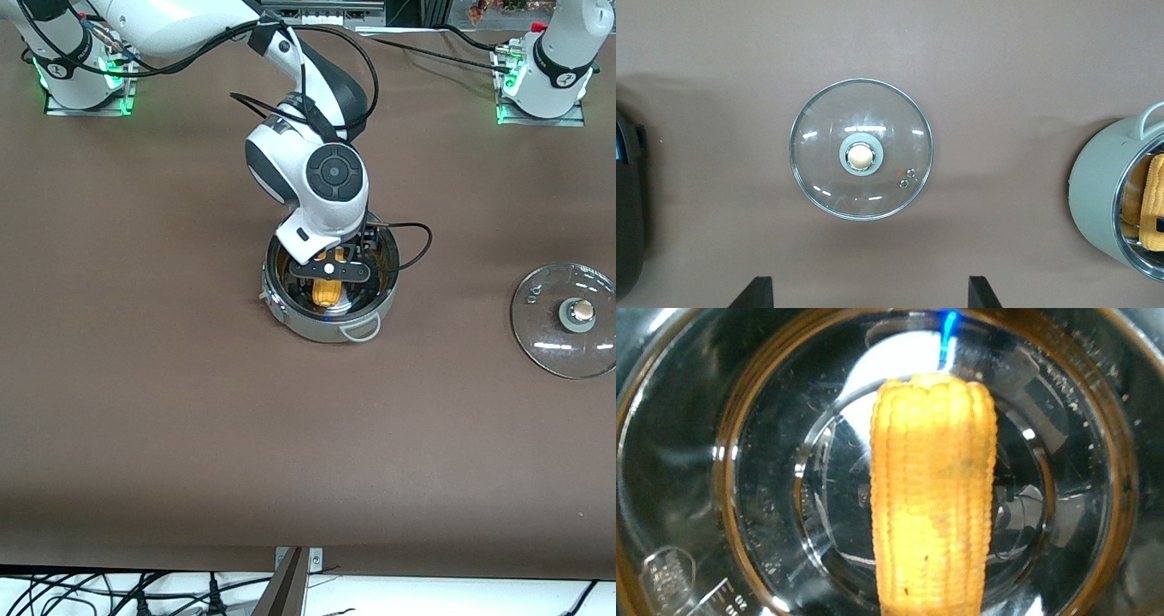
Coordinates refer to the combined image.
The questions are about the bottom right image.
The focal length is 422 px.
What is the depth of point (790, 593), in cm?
21.9
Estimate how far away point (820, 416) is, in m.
0.205
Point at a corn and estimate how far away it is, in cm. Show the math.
Position in the image: (931, 580)
Edge pixels: (872, 543), (989, 543)
Size in the image = 989 − 872 = 117 px
True size ≈ 4.8 cm
Distance = focal length × true size / size in the image = 422 × 4.8 / 117 = 17.3 cm
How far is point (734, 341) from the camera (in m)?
0.155
